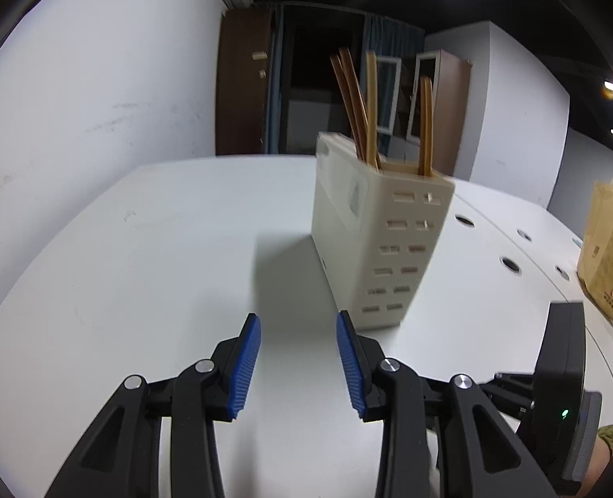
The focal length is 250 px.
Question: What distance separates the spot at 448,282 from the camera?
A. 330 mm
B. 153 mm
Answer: A

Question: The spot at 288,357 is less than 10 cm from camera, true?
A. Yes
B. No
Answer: B

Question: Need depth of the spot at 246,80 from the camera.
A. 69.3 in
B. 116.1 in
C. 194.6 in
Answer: A

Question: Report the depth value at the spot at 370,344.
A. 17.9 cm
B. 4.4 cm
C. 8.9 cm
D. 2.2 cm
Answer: C

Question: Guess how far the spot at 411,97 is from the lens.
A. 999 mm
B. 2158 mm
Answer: B

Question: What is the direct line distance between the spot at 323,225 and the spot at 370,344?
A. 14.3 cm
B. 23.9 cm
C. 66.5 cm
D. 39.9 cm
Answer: B

